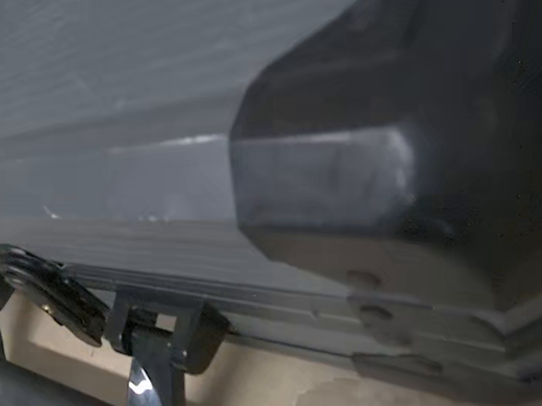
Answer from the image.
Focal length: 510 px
(1) Between the spot at pixel (x=248, y=17) and the spot at pixel (x=466, y=187), which is nearer the lens?
1. the spot at pixel (x=248, y=17) 2. the spot at pixel (x=466, y=187)
Solution: 2
(2) Checking: how far is the black handle at (x=142, y=386) from my camera right now?
1. 0.231 meters 2. 0.164 meters
Solution: 2
(3) I'm wondering how far the spot at pixel (x=248, y=17) is from the black handle at (x=142, y=386).
1. 0.078 meters 2. 0.109 meters 3. 0.056 meters
Solution: 2
